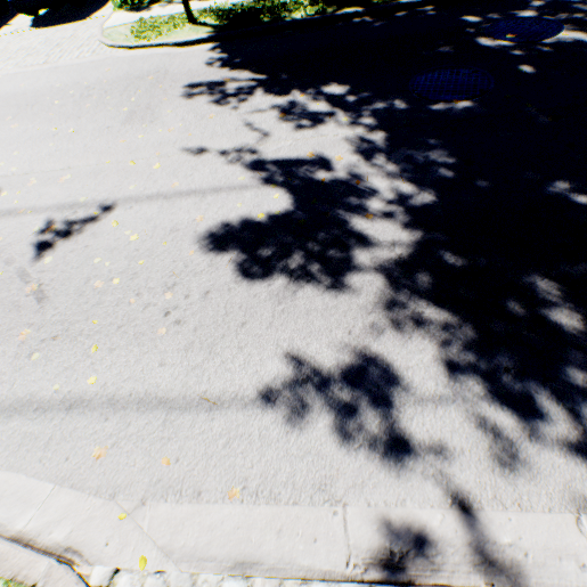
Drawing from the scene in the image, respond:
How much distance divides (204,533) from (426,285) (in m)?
2.54

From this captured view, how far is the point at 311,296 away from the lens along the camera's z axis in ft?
11.2

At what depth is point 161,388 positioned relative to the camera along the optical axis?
3130 mm

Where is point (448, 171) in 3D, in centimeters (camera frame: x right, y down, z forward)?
(178, -141, 409)

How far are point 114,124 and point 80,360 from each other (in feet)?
15.1

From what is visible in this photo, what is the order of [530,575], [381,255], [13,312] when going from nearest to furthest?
[530,575] < [381,255] < [13,312]

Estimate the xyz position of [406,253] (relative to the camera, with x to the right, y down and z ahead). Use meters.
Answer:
(1.10, -0.40, 3.52)

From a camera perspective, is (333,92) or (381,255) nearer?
(381,255)

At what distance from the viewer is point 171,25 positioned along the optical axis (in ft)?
27.5

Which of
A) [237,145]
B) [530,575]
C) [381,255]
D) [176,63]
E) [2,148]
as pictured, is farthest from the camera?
[176,63]

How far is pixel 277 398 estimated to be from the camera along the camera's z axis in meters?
2.92

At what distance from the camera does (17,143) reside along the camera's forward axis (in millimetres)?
6271

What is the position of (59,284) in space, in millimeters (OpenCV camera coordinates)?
(-2602, -114, 4069)

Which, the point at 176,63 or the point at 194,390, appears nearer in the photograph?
the point at 194,390

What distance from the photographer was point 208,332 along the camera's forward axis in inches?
133

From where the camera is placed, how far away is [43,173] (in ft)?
18.1

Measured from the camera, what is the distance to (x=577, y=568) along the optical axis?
2.10 m

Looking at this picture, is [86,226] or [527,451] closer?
[527,451]

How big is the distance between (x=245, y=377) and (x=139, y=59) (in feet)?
26.5

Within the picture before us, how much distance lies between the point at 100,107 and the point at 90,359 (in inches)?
215

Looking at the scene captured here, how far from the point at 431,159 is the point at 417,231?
123cm

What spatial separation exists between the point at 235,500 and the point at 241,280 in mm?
1879

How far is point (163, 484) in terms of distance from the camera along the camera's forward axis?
270cm
